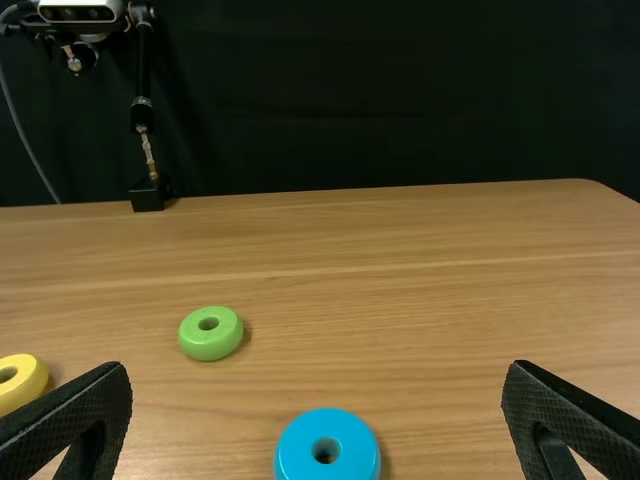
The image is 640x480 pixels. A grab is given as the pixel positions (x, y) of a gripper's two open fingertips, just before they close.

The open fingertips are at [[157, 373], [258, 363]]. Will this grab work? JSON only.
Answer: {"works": false, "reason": "slips"}

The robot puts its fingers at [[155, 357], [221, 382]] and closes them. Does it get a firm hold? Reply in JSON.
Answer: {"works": false, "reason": "misses"}

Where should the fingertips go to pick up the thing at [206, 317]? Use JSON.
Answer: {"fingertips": [[167, 351], [255, 327]]}

